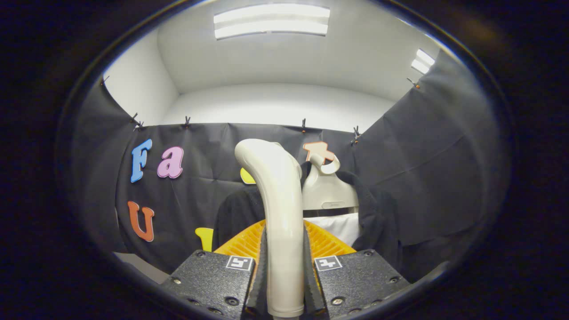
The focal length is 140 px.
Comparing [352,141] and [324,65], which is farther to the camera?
[324,65]

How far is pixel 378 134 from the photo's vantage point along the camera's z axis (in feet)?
2.129

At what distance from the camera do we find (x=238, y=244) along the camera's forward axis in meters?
0.080

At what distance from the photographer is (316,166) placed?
289 mm

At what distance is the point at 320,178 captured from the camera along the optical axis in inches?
10.76

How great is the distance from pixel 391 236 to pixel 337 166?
8.58 inches

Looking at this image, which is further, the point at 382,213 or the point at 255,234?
the point at 382,213

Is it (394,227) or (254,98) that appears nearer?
(394,227)

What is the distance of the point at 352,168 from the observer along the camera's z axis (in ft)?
2.745

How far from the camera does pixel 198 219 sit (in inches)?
21.09

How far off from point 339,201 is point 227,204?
0.205 meters

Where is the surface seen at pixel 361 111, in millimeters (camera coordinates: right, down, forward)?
(842, -677, 1410)

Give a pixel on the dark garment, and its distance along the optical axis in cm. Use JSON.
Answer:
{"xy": [378, 218], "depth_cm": 21.4}

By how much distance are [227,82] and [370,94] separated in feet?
6.264

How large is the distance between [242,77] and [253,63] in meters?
0.248

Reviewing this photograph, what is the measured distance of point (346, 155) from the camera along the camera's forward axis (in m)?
0.871

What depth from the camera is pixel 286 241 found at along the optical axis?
0.090 meters

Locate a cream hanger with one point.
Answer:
[329, 191]

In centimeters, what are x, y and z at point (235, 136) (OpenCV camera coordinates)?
(-30.8, -17.2, 77.6)

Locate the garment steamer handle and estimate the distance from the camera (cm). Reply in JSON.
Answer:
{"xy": [277, 213], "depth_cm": 10.4}
